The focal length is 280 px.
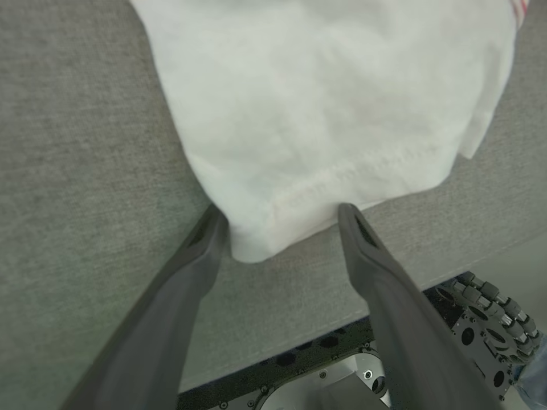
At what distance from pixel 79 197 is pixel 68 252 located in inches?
0.64

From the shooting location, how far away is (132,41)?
7.2cm

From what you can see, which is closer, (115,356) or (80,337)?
(115,356)

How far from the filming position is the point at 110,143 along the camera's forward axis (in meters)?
0.074

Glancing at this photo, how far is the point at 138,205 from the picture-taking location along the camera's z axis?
81 millimetres

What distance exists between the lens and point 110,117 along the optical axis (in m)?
0.073

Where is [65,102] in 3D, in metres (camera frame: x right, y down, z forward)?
(-0.053, -0.026, 0.069)

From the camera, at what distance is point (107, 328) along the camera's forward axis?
87 millimetres

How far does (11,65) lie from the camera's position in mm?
64

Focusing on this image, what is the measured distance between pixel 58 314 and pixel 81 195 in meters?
0.036

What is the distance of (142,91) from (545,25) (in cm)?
17.9

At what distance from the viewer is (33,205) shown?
2.85 inches

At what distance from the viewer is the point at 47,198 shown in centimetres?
7.3

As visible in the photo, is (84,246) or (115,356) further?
(84,246)

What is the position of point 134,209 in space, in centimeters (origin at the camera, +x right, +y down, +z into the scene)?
(-4.1, 0.1, 8.1)

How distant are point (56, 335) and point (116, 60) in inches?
3.19

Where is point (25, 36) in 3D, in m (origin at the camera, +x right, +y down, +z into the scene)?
(-0.060, -0.041, 0.063)

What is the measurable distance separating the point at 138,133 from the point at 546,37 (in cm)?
18.4

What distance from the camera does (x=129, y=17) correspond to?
2.77 inches
